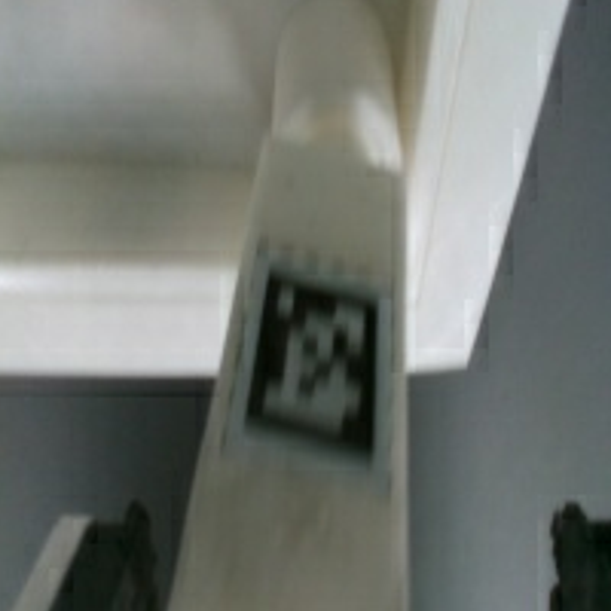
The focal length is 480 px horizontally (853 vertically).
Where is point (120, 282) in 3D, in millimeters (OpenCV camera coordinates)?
(-53, -4, 140)

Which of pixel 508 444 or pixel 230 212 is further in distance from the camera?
pixel 508 444

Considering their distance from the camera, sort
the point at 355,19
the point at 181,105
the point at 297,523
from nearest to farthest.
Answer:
the point at 297,523, the point at 355,19, the point at 181,105

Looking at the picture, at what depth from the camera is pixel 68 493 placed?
25.1cm

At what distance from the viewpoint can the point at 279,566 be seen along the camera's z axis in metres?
0.069

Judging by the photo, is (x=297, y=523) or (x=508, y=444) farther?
(x=508, y=444)

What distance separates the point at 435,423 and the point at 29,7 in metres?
0.183

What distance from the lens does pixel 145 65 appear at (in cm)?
13.8

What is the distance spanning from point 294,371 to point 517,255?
131 millimetres

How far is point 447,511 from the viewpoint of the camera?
266mm

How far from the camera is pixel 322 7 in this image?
12.4 cm

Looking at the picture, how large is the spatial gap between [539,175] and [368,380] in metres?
0.113

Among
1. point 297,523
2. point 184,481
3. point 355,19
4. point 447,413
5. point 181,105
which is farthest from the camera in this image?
point 184,481

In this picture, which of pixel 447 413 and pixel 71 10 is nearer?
pixel 71 10

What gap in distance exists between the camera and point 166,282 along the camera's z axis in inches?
5.52

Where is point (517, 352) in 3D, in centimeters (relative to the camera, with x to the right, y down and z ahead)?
(9.2, 1.2, 20.6)

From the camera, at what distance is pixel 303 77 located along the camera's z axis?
116mm

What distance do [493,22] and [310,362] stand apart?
0.198ft

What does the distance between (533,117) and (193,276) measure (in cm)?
9.3

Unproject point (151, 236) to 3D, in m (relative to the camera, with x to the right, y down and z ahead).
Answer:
(-0.044, -0.011, 0.140)

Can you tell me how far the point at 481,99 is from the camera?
4.42 inches

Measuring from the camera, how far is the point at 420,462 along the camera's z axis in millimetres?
243

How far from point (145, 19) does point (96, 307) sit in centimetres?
4.9
